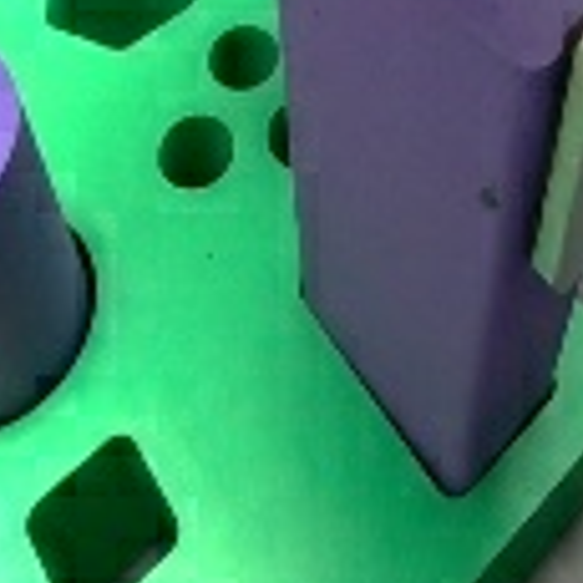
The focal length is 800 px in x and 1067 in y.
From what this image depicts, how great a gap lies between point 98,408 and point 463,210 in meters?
0.110

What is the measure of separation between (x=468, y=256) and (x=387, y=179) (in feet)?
0.068

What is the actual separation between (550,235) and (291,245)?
10.3cm

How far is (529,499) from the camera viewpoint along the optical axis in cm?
18.5

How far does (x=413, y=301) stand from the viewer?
0.158m

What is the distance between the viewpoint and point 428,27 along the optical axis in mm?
116

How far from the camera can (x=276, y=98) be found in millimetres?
244

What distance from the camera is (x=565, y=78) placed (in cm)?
10.7

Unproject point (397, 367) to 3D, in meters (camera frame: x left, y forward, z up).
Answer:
(-0.024, 0.177, -0.013)

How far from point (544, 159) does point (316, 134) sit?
0.057 m

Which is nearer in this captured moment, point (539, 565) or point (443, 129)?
point (443, 129)

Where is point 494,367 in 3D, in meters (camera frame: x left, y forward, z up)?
(-0.039, 0.151, -0.011)

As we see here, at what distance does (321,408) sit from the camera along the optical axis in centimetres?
19.7

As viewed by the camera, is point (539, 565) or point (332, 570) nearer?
point (332, 570)

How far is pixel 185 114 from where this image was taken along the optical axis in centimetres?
24.3

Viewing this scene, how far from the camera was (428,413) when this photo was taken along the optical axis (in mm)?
175

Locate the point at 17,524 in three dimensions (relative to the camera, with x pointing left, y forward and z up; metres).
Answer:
(0.062, 0.190, -0.040)

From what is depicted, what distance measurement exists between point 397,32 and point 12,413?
12.8cm

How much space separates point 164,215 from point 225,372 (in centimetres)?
4.3

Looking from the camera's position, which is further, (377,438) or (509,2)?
(377,438)

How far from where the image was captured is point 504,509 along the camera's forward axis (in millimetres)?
183

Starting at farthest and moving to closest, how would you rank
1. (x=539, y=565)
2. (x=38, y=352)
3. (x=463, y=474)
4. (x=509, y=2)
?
(x=539, y=565), (x=38, y=352), (x=463, y=474), (x=509, y=2)

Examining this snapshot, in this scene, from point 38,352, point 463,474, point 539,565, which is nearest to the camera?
point 463,474
